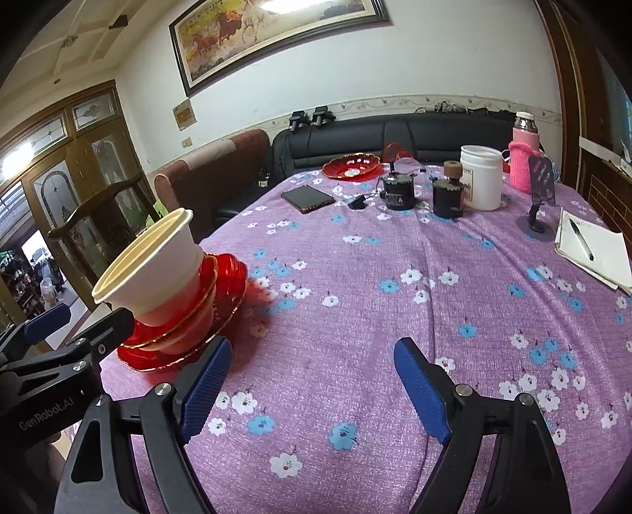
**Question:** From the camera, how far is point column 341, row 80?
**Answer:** 50.0 in

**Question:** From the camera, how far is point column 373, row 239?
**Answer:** 13.6 in

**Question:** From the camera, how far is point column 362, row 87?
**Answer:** 49.4 in

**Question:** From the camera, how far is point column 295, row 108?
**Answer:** 59.9 in

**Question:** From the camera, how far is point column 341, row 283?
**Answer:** 11.6 in

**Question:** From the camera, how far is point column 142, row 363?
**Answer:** 7.6 in

